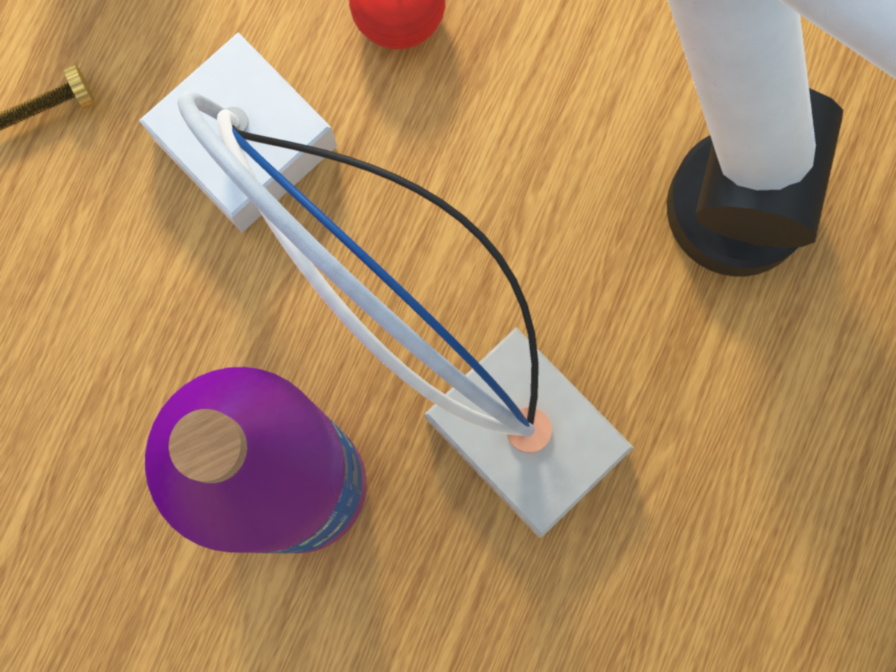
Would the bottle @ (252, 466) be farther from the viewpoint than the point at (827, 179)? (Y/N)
N
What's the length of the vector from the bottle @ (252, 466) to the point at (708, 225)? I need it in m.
approx. 0.351 m
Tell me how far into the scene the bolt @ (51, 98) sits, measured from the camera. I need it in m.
approx. 0.882 m
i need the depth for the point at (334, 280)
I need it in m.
approx. 0.613 m
